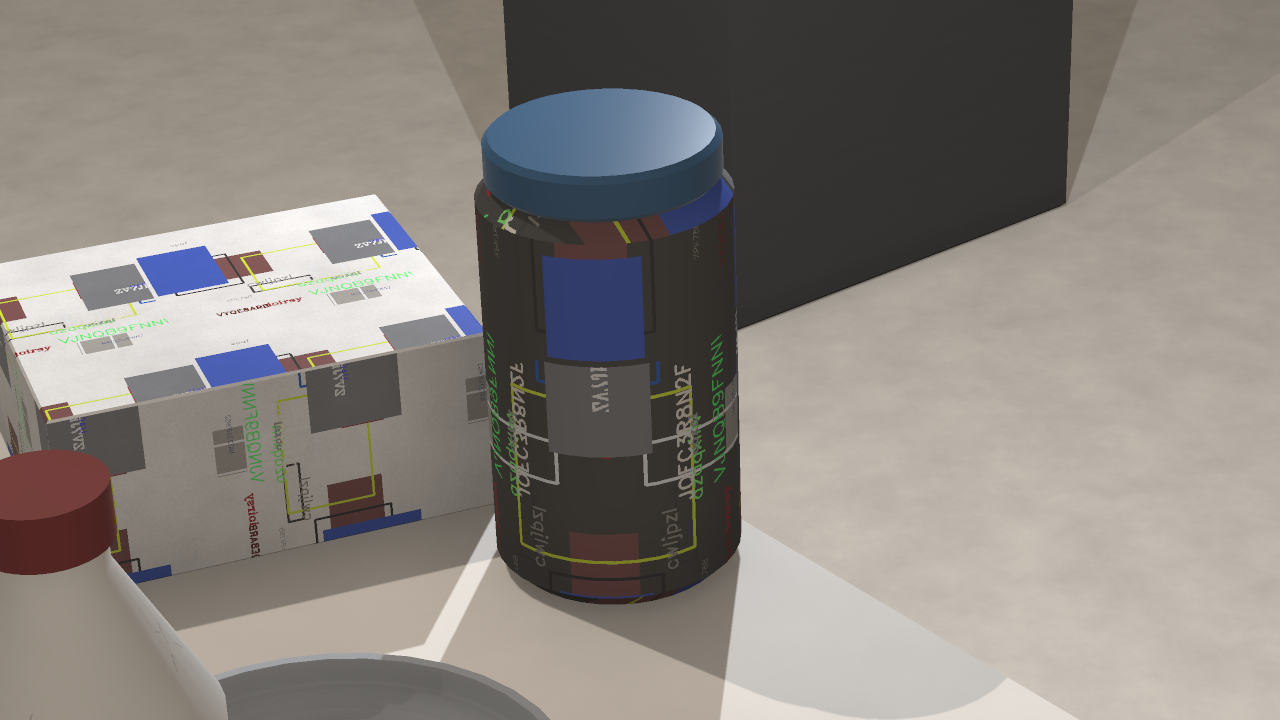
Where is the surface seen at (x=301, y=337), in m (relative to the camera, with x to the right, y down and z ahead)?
(-0.112, -0.007, 0.955)

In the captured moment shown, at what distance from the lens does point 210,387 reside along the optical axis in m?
0.925

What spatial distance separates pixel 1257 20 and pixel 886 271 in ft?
2.579

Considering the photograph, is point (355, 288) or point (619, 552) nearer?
point (619, 552)

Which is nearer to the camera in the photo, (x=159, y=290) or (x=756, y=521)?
(x=159, y=290)

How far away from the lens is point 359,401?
947 mm

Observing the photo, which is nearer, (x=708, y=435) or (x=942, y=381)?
(x=708, y=435)

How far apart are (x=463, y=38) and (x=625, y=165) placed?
2425mm

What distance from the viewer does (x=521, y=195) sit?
34.05 inches

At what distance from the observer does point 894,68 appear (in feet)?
8.460

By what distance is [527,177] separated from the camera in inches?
33.88

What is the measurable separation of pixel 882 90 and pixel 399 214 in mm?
526

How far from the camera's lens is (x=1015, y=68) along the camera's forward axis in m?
2.678

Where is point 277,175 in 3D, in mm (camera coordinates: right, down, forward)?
(-368, -187, 2925)

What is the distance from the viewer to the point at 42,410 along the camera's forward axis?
915 mm

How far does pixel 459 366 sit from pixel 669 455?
0.311ft

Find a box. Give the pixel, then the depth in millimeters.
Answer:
(251,382), 929 millimeters

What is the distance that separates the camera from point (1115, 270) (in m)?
2.658
